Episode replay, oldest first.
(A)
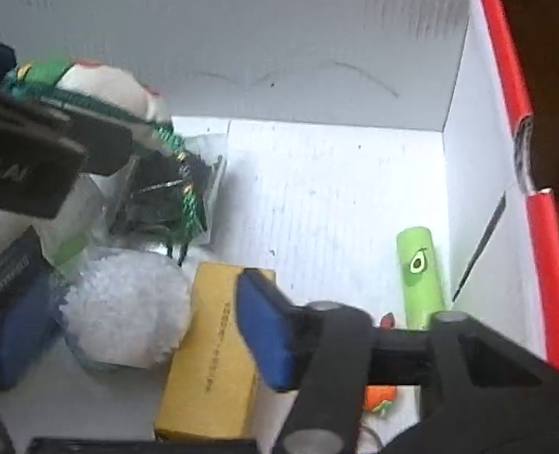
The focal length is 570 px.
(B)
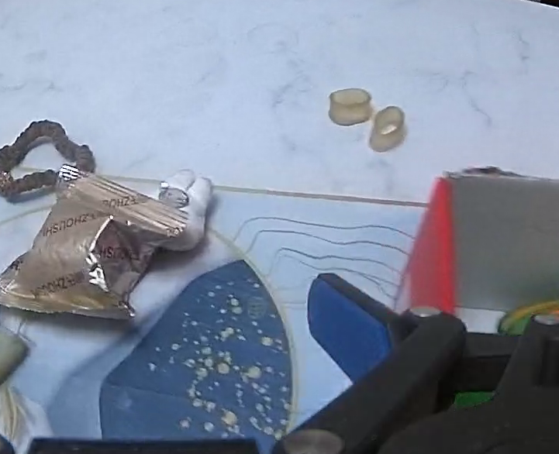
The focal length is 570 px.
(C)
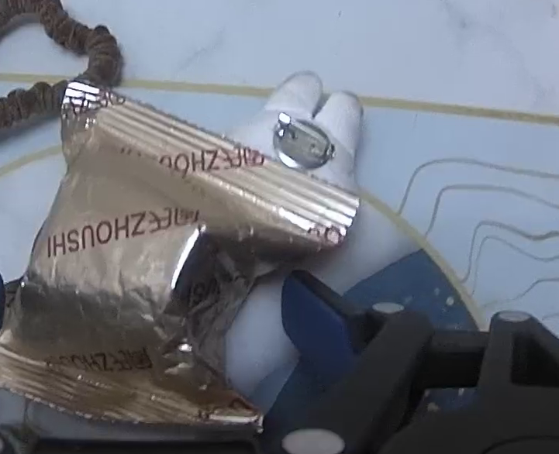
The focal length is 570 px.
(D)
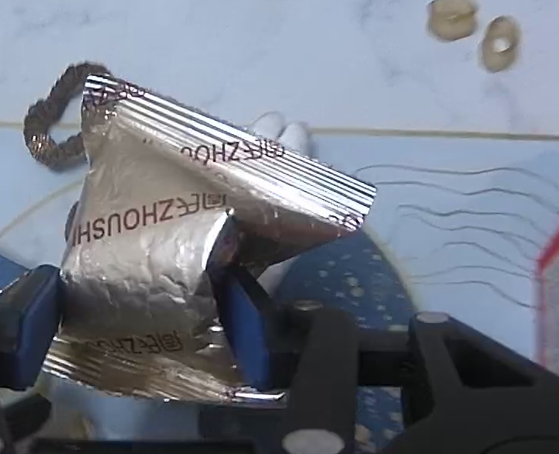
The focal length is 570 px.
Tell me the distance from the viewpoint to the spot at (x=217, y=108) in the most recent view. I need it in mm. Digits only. 319
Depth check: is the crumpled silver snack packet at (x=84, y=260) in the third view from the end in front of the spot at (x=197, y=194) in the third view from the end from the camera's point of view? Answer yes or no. yes
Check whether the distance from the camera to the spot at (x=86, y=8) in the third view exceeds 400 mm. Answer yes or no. no
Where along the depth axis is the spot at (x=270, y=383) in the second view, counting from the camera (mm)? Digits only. 307
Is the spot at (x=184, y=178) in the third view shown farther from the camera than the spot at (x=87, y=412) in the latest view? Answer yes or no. no
